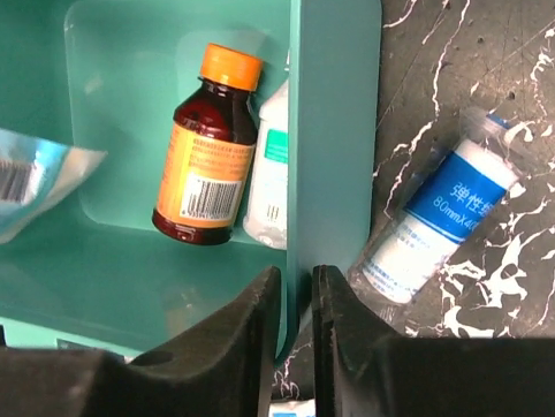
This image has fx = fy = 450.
If you number the objects in this photo along a horizontal line so that the white packet at column 12, row 176 gets a smaller number than the orange cap at column 226, row 67, do you start counting from the right or left?
left

To push the white packet at column 12, row 176 off the nearer of the photo's left and right edges, which side of it do I poke, right or left?
right

